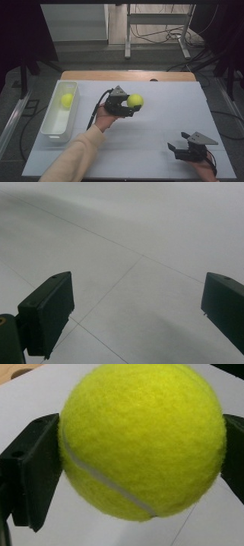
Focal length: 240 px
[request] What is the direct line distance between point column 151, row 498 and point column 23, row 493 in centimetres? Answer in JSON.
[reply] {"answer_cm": 4.0}
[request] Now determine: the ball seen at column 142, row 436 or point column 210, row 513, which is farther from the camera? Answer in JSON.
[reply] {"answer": "point column 210, row 513"}
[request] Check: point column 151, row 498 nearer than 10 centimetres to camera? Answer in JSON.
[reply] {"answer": true}
